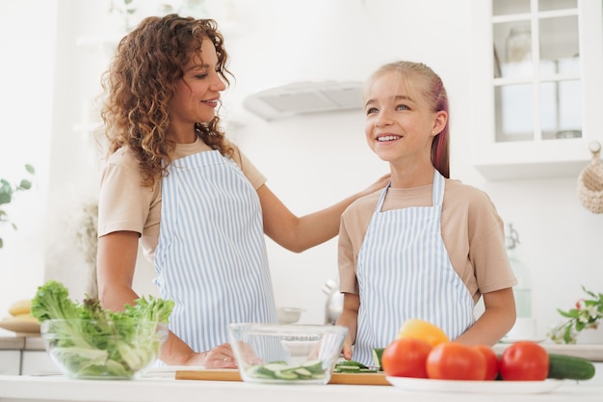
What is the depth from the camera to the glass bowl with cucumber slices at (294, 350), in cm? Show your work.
Edges: (228, 337), (344, 340)
True size across the view: about 14.1 cm
Size in pixels = sqrt((344 - 228)^2 + (340 - 337)^2) = 116 px
Focal length: about 780 px
Depth = focal length * true size / size in pixels = 780 * 14.1 / 116 = 94.8 cm
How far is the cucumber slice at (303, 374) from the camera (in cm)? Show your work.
Edges: (293, 372), (312, 372)
True size across the view: about 2.3 cm
Size in pixels = 312 - 293 = 19 px
Depth = focal length * true size / size in pixels = 780 * 2.3 / 19 = 94.4 cm
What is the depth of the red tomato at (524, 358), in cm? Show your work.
Edges: (499, 361), (549, 361)
True size across the view: about 5.5 cm
Size in pixels = 549 - 499 = 50 px
Depth = focal length * true size / size in pixels = 780 * 5.5 / 50 = 85.8 cm
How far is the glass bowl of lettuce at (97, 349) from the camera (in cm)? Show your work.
Edges: (41, 333), (168, 333)
True size across the view: about 16.1 cm
Size in pixels = 168 - 41 = 127 px
Depth = focal length * true size / size in pixels = 780 * 16.1 / 127 = 98.9 cm
